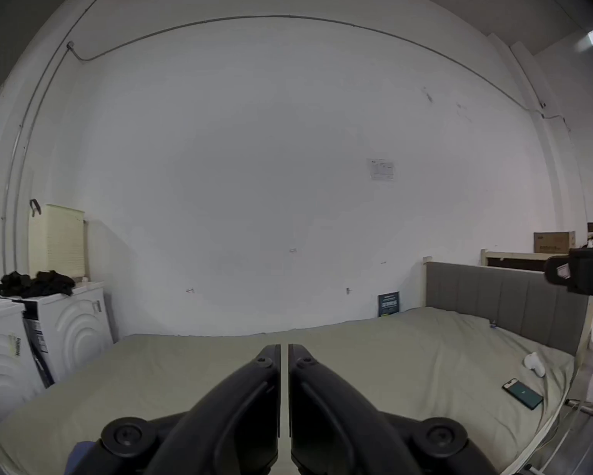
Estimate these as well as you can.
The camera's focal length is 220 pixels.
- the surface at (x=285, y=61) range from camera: 135 centimetres.
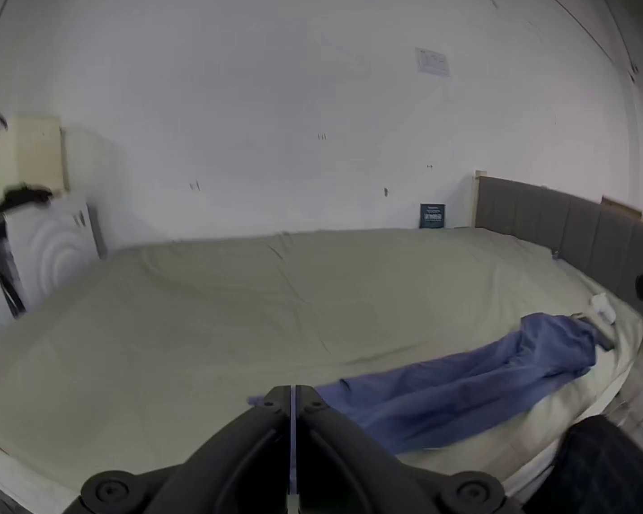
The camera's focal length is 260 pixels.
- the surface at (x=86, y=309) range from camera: 48 centimetres.
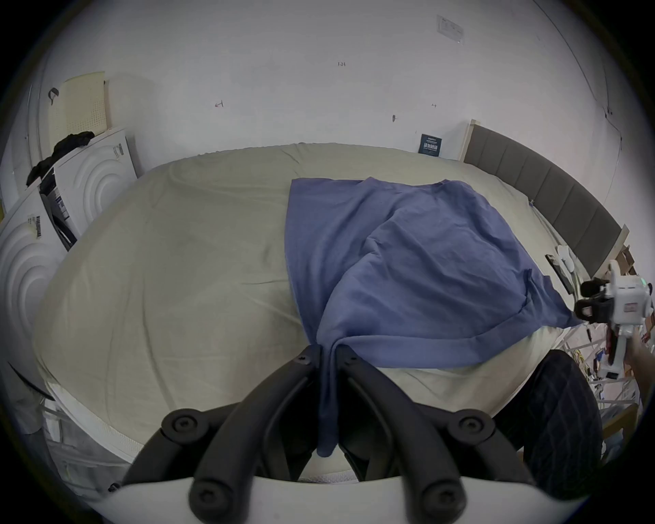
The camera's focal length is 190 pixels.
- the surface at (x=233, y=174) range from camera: 52 centimetres.
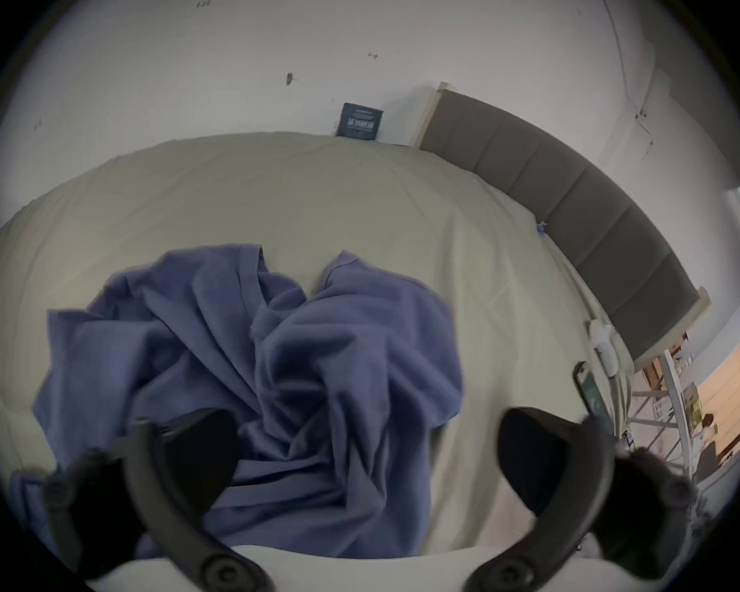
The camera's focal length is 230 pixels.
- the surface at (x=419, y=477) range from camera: 10 centimetres.
